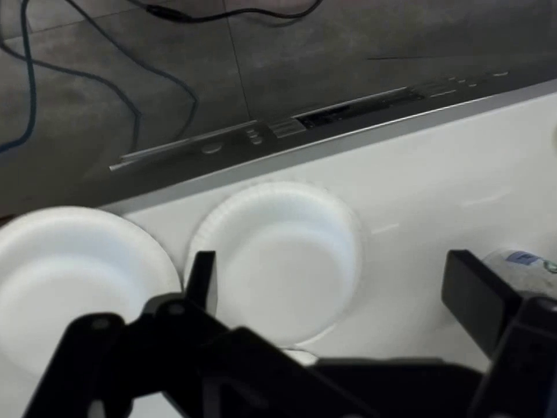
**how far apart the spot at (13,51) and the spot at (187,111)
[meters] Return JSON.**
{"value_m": 0.411}

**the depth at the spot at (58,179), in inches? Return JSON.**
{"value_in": 41.8}

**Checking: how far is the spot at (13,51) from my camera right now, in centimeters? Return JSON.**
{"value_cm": 94.1}

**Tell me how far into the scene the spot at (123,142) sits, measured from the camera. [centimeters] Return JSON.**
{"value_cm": 107.1}

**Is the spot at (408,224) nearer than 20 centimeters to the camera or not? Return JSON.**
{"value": false}

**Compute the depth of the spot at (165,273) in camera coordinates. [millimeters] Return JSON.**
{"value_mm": 331}

